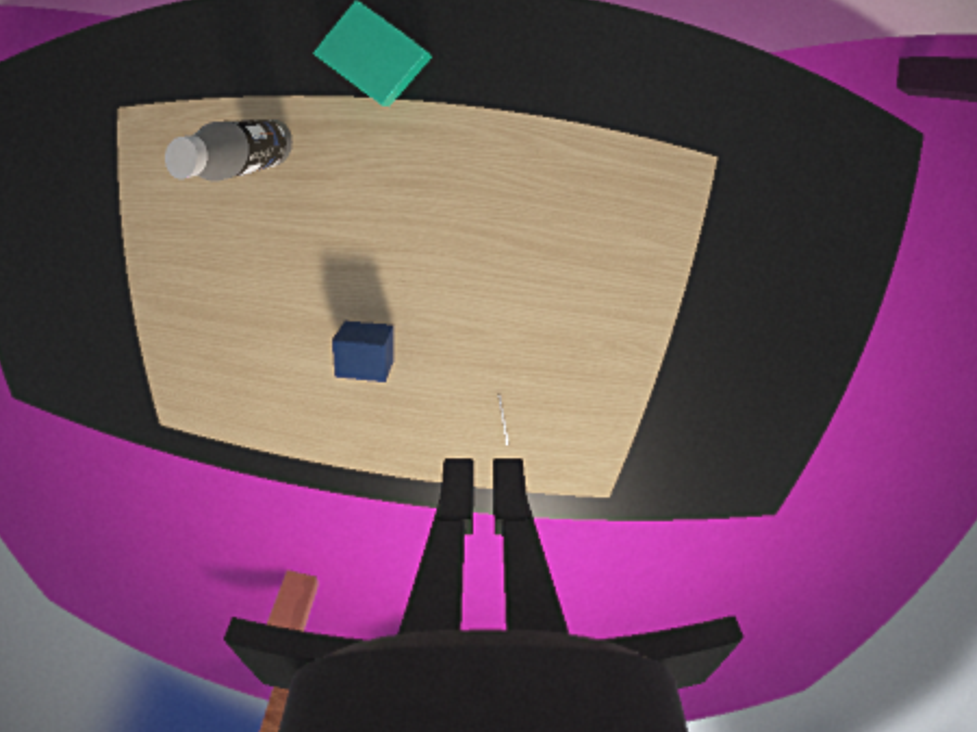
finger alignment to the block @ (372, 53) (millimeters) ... left by 91, up by 159
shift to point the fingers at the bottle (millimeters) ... left by 186, up by 88
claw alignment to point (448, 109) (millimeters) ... left by 30, up by 108
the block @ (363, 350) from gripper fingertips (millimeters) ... 322
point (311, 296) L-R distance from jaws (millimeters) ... left by 176
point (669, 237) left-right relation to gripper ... right
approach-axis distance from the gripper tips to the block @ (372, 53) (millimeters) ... 292
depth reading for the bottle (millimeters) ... 285
